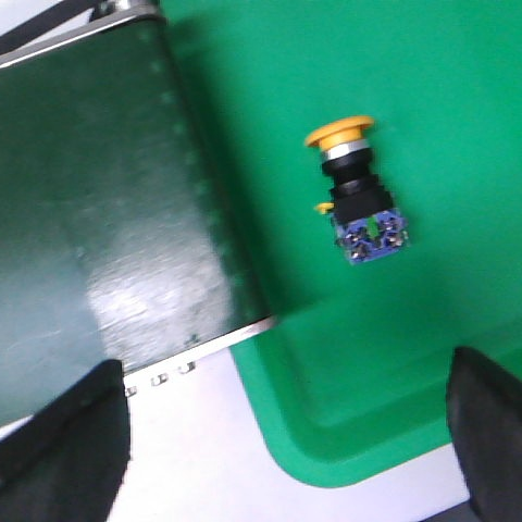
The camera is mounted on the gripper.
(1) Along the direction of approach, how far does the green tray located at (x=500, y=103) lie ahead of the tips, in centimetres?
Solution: About 23.1 cm, forward only.
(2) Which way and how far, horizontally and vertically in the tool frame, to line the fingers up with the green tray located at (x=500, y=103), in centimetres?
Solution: It's 12.3 cm right and 3.9 cm up.
